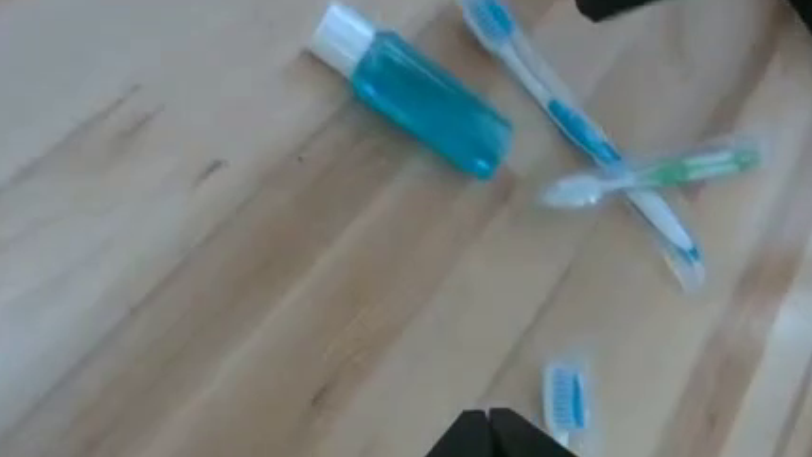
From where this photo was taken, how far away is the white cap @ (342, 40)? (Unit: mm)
Around 236 mm.
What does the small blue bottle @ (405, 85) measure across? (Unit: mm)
About 30 mm across.
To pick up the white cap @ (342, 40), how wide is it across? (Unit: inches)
0.8 in or so.
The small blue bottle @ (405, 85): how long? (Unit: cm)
I make the small blue bottle @ (405, 85) about 8.8 cm.
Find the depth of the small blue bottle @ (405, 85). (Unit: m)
Depth: 0.245 m.
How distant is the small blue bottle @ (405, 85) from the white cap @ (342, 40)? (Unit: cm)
I get 2.9 cm.
